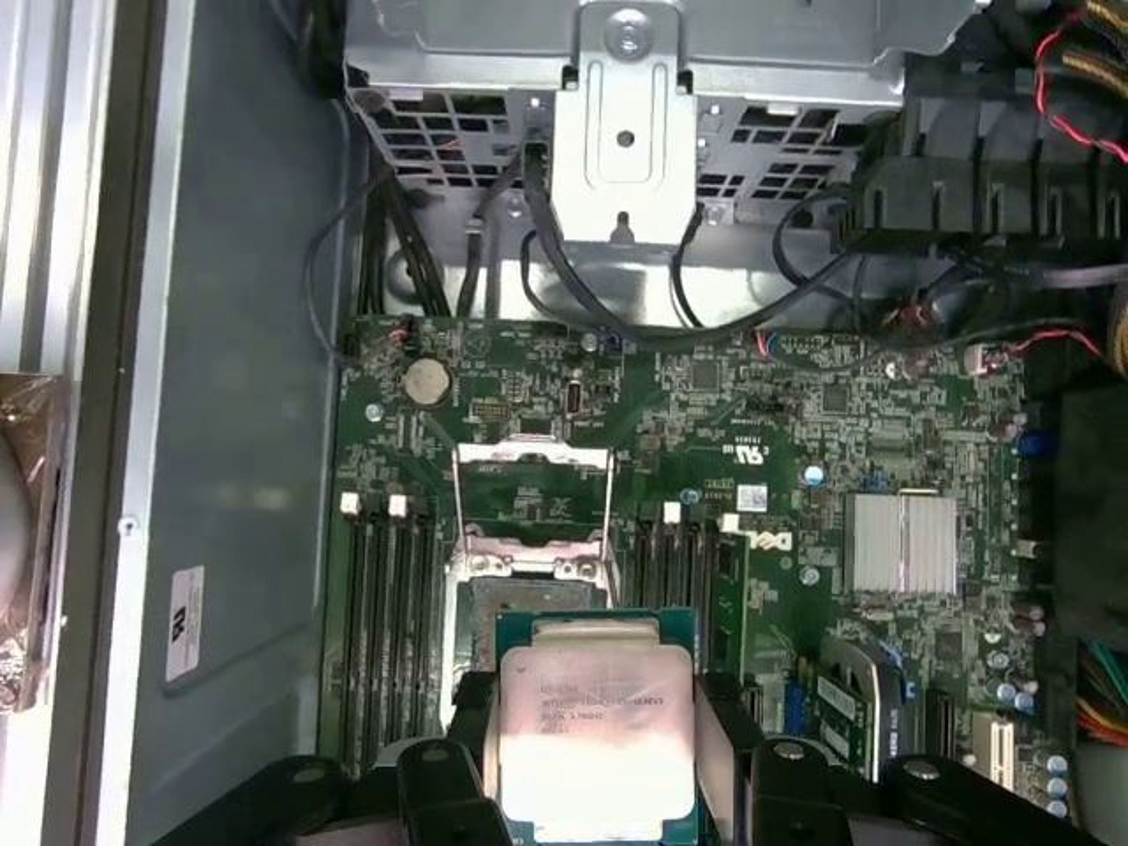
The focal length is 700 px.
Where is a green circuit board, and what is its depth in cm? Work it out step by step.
Location: (742, 448)
Edges: (330, 541), (1015, 561)
Size in the image = sqrt((1015 - 330)^2 + (561 - 541)^2) = 685 px
True size ≈ 30.1 cm
Distance from the camera = focal length * true size / size in the image = 700 * 30.1 / 685 = 30.8 cm
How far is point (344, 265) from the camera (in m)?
0.316
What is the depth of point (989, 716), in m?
0.294
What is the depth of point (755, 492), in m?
0.307
